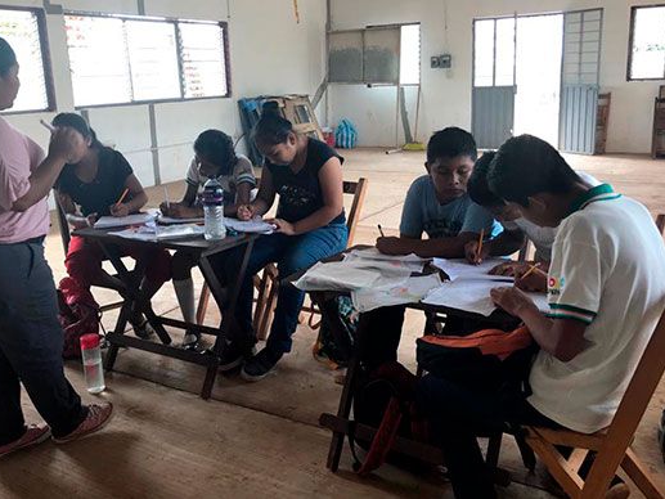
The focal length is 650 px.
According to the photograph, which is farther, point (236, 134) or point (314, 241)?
point (236, 134)

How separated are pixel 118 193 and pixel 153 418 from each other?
45.9 inches

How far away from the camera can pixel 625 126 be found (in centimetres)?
915

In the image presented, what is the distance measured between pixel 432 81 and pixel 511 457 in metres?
9.01

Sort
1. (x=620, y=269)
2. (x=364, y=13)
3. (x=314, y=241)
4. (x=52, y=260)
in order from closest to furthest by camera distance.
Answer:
(x=620, y=269), (x=314, y=241), (x=52, y=260), (x=364, y=13)

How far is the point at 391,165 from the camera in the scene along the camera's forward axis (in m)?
8.85

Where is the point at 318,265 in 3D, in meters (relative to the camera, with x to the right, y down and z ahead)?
(-0.05, 0.05, 2.10)

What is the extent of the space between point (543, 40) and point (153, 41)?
18.1 feet

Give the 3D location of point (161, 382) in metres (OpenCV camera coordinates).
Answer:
(-0.72, 0.56, 2.72)

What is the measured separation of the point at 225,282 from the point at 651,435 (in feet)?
5.80

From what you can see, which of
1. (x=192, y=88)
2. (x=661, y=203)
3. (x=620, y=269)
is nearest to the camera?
(x=620, y=269)

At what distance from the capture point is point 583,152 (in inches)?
363

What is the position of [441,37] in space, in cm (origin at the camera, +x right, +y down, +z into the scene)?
(171, -332, 1013)

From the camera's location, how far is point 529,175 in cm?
141

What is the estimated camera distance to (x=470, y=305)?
1706 mm

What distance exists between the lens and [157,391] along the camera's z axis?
264cm

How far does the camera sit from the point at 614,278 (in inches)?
51.2

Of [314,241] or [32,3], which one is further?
[32,3]

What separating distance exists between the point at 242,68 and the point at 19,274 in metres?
7.74

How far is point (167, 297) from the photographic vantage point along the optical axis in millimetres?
3811

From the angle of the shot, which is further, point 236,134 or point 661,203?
point 236,134

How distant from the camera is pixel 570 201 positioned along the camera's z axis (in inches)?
55.5

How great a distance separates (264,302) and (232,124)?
20.9ft
